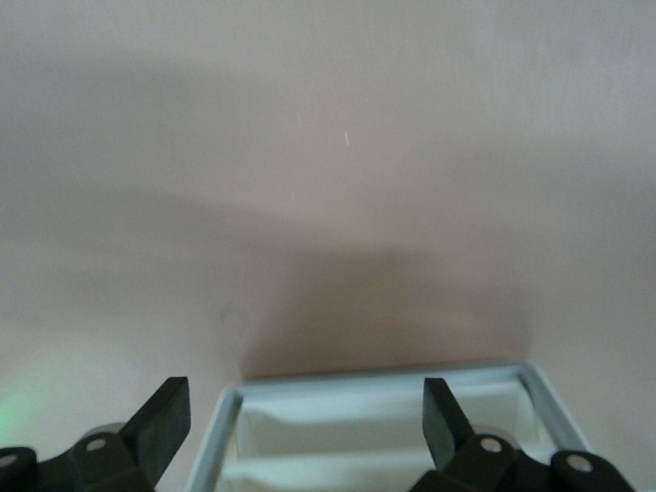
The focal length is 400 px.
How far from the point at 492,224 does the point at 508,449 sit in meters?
0.221

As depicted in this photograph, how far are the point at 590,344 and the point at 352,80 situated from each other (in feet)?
0.977

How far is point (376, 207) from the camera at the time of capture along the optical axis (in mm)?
299

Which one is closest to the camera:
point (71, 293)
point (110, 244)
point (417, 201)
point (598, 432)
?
point (417, 201)

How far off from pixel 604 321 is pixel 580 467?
29.1 centimetres

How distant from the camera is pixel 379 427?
36.4 cm

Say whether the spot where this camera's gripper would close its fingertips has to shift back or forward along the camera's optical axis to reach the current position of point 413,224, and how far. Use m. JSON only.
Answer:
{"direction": "forward", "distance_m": 0.139}

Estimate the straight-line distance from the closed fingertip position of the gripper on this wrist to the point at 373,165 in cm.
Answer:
17.8

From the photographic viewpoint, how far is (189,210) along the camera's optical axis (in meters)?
0.309

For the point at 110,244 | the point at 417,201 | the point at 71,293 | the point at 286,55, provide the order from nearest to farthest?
1. the point at 286,55
2. the point at 417,201
3. the point at 110,244
4. the point at 71,293

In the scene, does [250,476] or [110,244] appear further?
[110,244]

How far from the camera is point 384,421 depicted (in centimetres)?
36.2

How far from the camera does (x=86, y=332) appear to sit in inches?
14.44

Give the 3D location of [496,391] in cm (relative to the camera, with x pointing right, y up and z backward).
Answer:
(14.3, -12.2, -34.1)

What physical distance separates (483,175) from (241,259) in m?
0.196

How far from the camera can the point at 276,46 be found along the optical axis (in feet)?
0.841

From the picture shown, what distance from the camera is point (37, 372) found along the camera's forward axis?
393mm

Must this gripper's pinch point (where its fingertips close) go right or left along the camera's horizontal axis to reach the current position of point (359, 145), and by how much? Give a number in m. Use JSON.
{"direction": "right", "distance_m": 0.030}

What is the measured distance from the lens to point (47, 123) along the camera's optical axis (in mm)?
286

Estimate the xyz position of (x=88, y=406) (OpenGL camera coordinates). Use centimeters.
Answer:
(-25.2, -16.2, -40.9)

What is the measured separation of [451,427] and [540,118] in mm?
231

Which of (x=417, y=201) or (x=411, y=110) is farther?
(x=417, y=201)

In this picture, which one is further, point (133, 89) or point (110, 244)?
point (110, 244)

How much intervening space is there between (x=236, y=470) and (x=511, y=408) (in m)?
0.238

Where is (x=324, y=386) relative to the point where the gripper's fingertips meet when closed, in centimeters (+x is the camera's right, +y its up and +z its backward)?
(0.4, -6.3, -20.0)

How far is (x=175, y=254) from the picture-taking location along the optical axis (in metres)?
0.326

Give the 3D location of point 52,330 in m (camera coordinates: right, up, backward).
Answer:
(-0.260, -0.075, -0.368)
